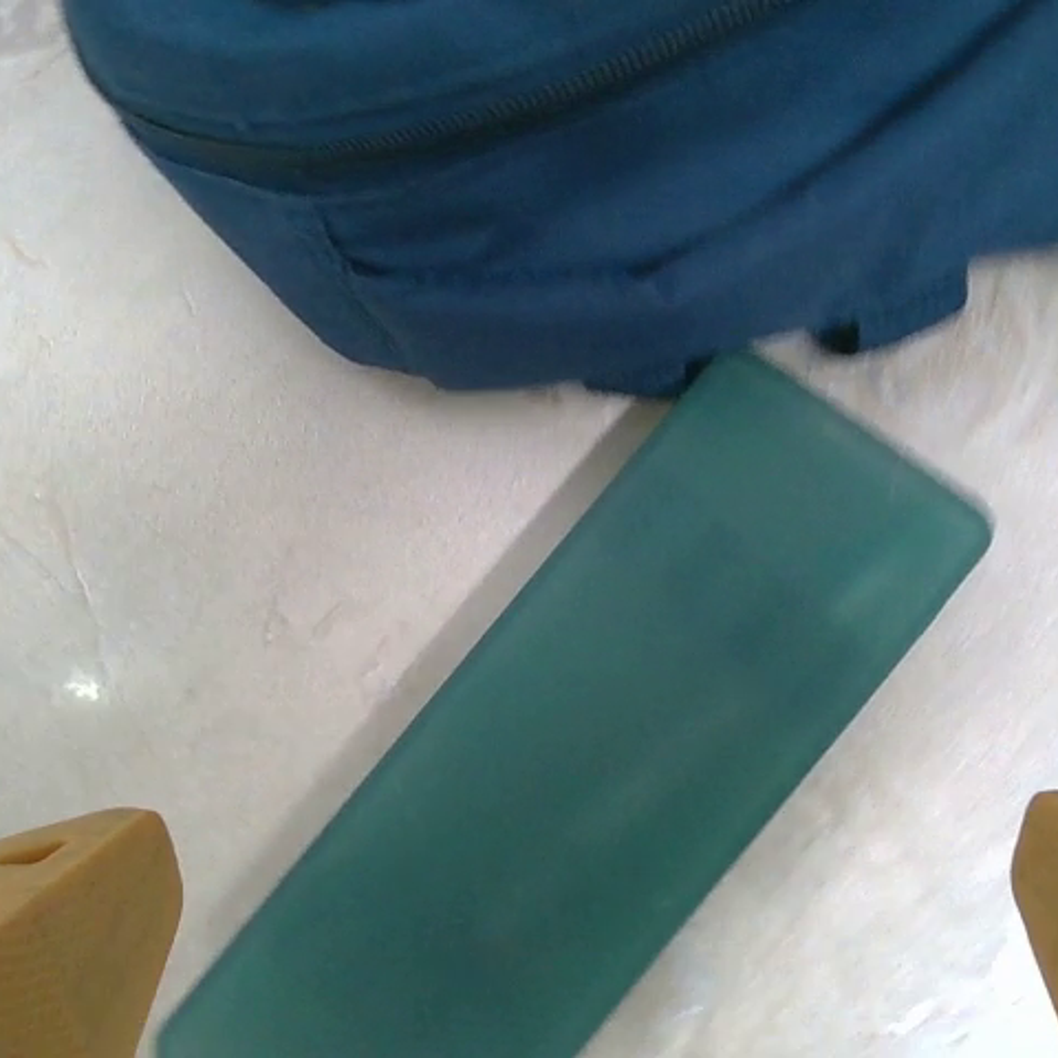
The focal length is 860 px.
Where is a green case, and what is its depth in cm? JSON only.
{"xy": [611, 772], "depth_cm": 17.0}
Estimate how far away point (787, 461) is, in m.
0.173
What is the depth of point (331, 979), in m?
0.174
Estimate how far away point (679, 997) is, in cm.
18.1
